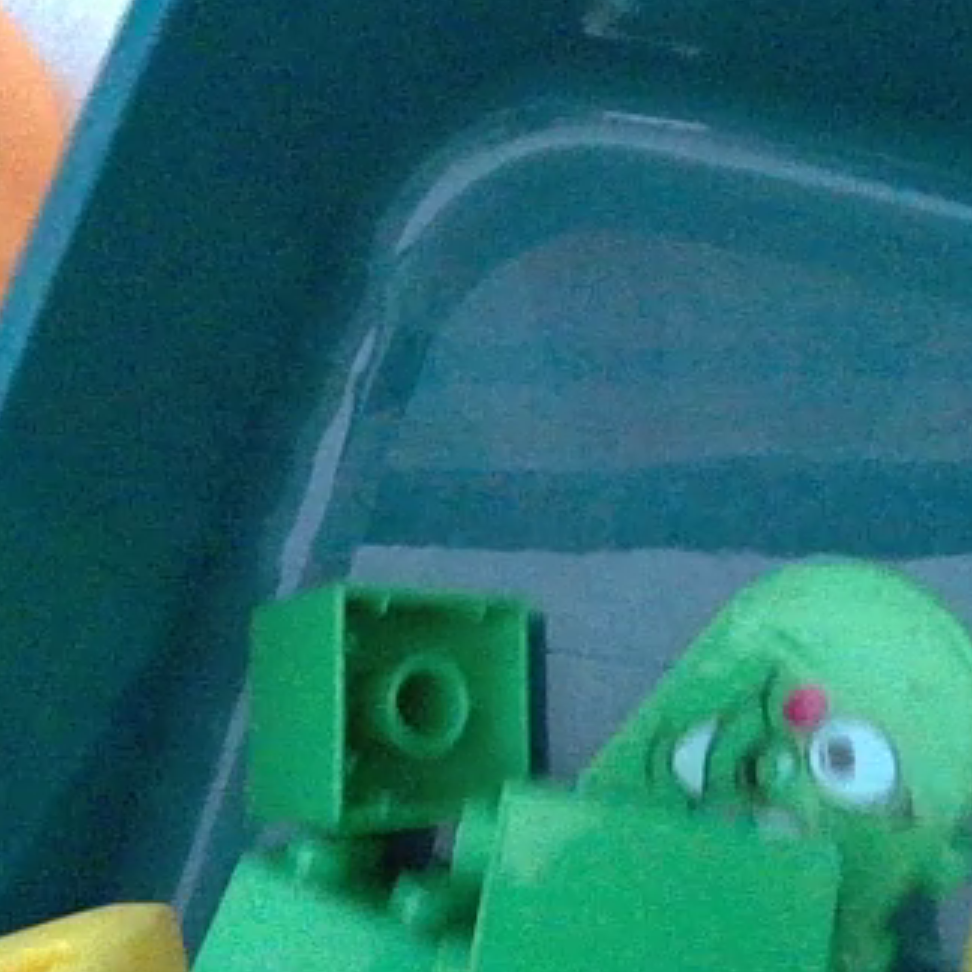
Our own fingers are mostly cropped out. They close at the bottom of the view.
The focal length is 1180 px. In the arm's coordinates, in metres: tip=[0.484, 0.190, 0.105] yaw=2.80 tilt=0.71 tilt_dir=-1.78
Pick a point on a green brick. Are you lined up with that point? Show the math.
Green brick: pixel (643, 967)
Where the gripper would land if it went straight down: (613, 918)
Gap right in the picture ~ 0.004 m
Gap up in the picture ~ -0.006 m
Picture right, in the arm's axes = (cos(yaw), sin(yaw)) = (cos(2.80), sin(2.80)) = (-0.942, 0.335)
Picture up, in the arm's axes = (-sin(yaw), cos(yaw)) = (-0.335, -0.942)
Move = gap right * picture right + gap up * picture up = 0.004 * (-0.942, 0.335) + (-0.006) * (-0.335, -0.942) = (-0.002, 0.007) m
New position = tip + move = (0.484, 0.190) + (-0.002, 0.007) = (0.482, 0.197) m
Distance to move = sqrt((-0.002)**2 + 0.007**2) = 0.007 m
Lined up (within 0.02 m)? 0.007 < 0.02, so yes
